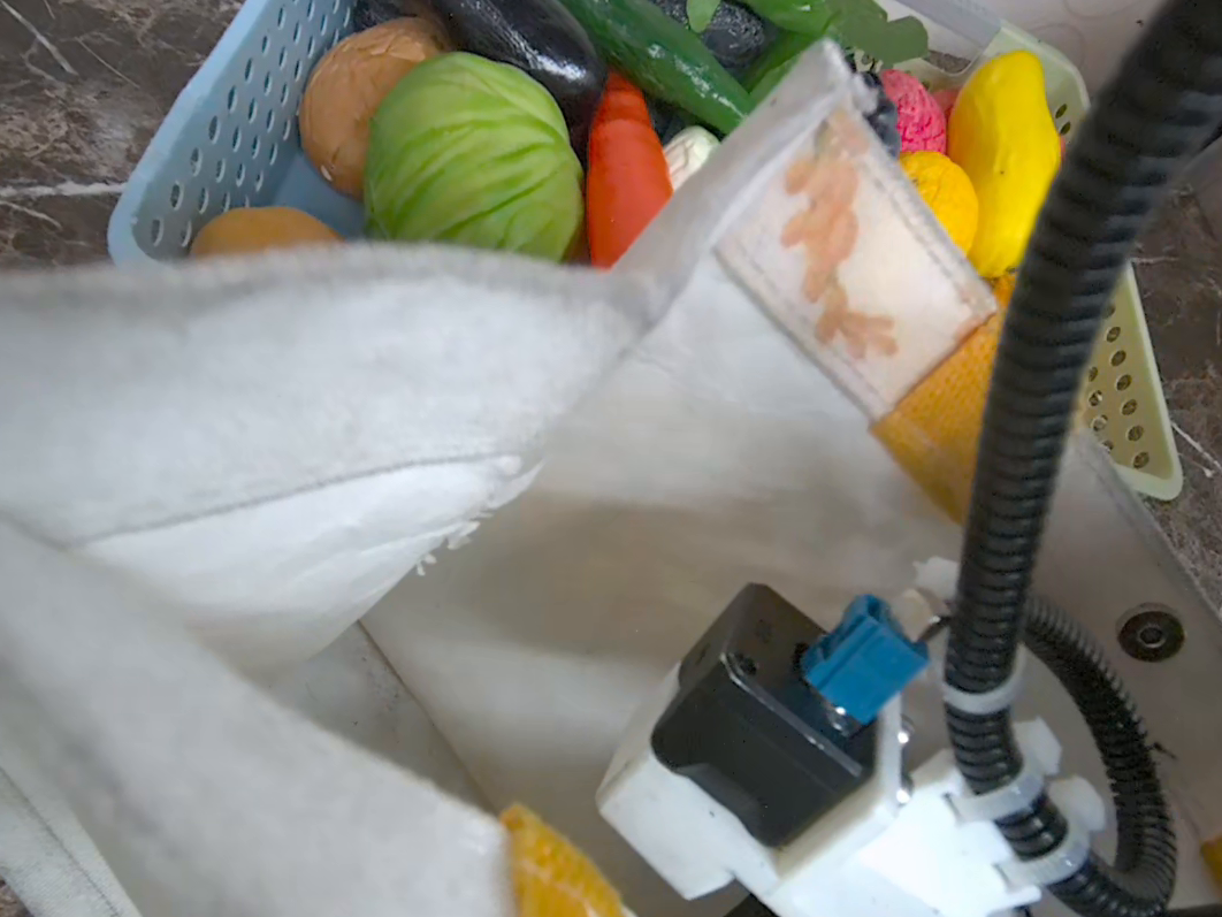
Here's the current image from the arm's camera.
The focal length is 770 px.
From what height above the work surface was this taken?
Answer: 11.6 in
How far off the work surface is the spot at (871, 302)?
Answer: 8.1 in
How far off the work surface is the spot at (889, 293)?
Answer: 8.2 in
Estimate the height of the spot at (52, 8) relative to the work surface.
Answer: 0.0 in
